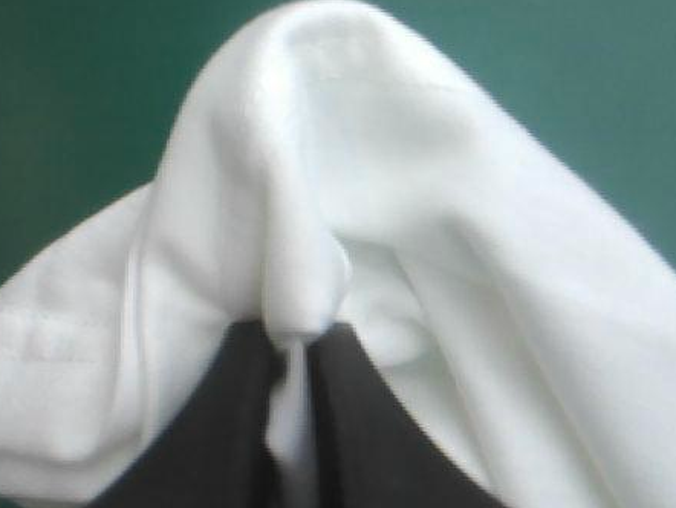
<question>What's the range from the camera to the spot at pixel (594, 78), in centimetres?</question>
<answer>27.8</answer>
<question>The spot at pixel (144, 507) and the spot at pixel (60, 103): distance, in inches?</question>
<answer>9.1</answer>
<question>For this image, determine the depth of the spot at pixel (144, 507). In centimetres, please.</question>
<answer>7.1</answer>
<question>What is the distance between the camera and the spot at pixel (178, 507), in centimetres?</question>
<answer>7.1</answer>
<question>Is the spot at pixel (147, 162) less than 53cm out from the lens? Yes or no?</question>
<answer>yes</answer>
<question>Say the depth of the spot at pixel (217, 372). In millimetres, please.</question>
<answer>99</answer>
